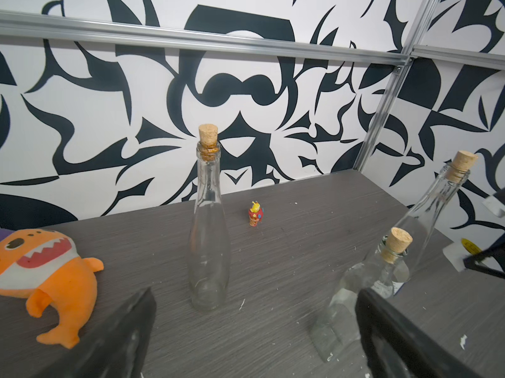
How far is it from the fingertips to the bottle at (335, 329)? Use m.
0.312
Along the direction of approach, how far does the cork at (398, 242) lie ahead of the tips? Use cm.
12.2
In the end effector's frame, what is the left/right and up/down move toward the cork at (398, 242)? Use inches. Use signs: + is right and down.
[6.5, 3.0]
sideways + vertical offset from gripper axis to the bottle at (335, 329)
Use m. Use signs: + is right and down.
[0.129, 0.251]
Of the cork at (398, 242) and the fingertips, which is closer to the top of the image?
the cork at (398, 242)
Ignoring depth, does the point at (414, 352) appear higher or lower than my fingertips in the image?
lower
